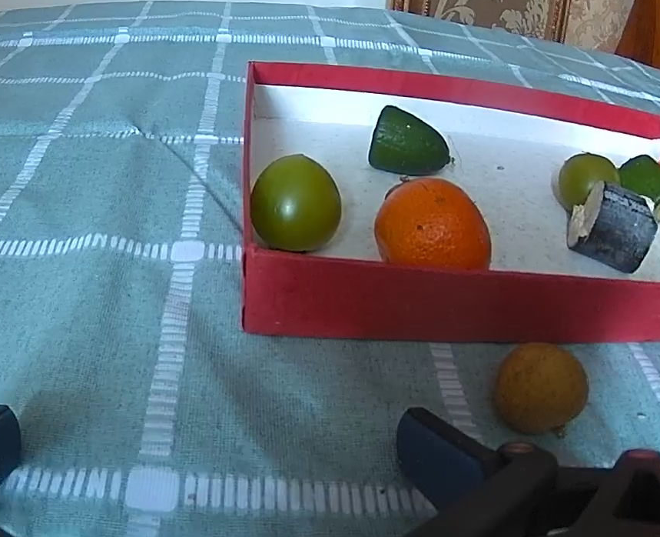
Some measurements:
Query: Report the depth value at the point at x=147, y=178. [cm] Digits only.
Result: 25.8
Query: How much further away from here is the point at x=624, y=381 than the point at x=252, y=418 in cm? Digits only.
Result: 3.3
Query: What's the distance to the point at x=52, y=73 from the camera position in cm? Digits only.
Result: 37.5
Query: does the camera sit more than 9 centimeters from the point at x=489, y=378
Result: Yes
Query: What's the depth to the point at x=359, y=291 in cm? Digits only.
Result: 17.6
